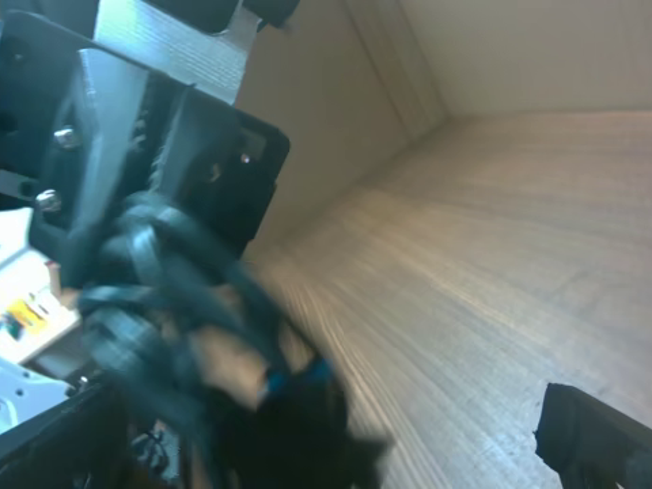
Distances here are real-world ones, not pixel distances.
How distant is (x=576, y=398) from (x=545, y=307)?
0.36m

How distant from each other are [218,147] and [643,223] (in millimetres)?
446

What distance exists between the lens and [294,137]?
92.4cm

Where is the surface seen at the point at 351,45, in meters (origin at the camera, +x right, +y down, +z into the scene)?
(0.053, -0.413, 0.910)

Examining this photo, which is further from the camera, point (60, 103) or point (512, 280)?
point (512, 280)

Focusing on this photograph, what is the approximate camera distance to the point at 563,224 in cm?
48.5

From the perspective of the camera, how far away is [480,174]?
0.69m

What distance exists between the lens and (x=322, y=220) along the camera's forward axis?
90.7 cm

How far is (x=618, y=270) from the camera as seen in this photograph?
0.39m

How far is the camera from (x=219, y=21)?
0.15 metres

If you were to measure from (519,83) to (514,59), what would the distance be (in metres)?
0.04

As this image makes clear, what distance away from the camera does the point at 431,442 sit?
0.36 metres

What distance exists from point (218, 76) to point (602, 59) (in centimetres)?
63.6

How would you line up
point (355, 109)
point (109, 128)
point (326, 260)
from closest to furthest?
point (109, 128)
point (326, 260)
point (355, 109)

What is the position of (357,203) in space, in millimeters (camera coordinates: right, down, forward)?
(64, -82, 874)

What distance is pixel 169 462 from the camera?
489 millimetres

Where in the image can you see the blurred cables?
(174, 319)

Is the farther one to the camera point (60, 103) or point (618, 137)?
point (618, 137)
